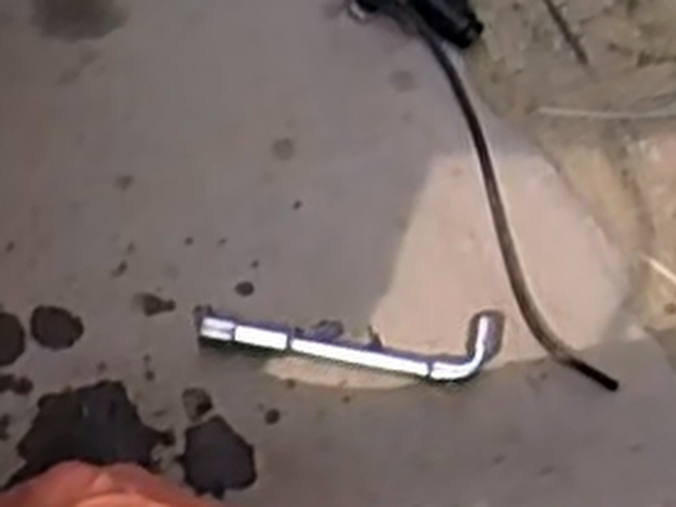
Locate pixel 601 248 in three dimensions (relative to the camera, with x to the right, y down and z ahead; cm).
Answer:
(12.7, -0.3, 66.4)

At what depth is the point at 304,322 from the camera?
0.64 meters

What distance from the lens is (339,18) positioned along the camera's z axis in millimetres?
697

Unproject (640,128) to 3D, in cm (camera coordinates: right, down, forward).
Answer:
(15.2, -6.3, 69.2)

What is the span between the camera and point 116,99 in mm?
681

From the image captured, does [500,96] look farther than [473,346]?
Yes

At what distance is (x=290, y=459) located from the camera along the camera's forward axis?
0.61 m

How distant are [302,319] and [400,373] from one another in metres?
0.05

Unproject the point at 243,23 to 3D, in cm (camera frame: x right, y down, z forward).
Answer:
(-4.8, -11.8, 69.6)

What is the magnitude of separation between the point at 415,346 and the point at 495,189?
0.09 meters

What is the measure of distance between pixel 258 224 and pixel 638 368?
18.8 centimetres

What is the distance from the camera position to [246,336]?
0.62 metres

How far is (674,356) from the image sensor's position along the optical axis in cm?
64.2

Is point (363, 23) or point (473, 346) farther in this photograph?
point (363, 23)

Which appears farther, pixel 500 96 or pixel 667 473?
pixel 500 96

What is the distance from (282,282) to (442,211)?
8.5cm

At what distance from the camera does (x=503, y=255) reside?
655 millimetres

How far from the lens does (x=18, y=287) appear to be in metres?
0.64

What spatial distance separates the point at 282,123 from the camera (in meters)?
0.67

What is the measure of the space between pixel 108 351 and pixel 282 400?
8.3 cm

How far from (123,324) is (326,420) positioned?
0.10 meters
